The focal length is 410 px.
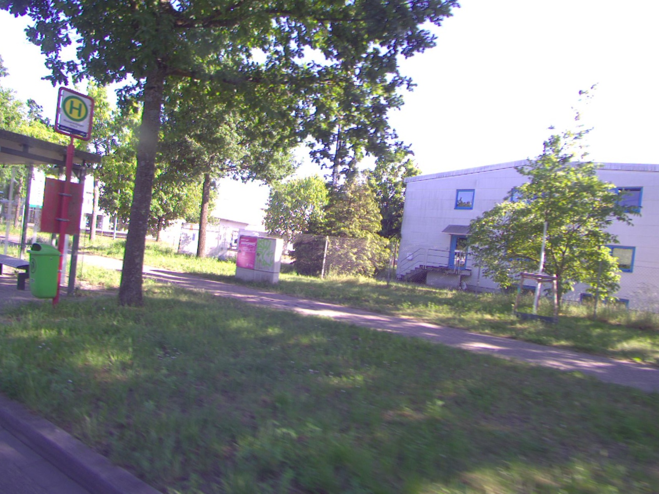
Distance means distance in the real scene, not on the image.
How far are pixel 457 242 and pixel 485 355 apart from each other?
2346 centimetres

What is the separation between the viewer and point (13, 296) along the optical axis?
22.5 feet

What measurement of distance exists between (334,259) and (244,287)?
6.24 meters

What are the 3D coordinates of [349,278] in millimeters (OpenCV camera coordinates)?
(825, 1260, 16598)

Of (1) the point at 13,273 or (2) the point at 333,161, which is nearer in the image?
(2) the point at 333,161

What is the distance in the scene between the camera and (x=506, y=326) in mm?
9014

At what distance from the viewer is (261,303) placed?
352 inches

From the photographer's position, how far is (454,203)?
1021 inches

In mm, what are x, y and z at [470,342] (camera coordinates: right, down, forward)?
(2564, 1675, 7425)

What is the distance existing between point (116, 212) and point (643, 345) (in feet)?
116

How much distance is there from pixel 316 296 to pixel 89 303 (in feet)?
18.6

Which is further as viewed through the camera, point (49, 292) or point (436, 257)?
point (436, 257)

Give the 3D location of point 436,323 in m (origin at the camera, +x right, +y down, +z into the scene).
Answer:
(2.35, 1.63, 8.96)

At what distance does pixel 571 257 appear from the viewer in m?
13.5

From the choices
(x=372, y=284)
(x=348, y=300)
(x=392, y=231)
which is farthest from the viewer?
(x=392, y=231)

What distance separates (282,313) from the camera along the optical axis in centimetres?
749

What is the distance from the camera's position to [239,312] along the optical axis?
23.7ft

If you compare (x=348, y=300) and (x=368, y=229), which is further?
(x=368, y=229)

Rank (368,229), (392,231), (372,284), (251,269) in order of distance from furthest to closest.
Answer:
(392,231) > (368,229) > (372,284) > (251,269)

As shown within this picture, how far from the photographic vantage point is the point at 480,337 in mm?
7933

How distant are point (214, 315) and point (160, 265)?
27.0 ft

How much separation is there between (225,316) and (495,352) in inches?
179

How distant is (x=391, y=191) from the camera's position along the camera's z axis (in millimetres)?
31347
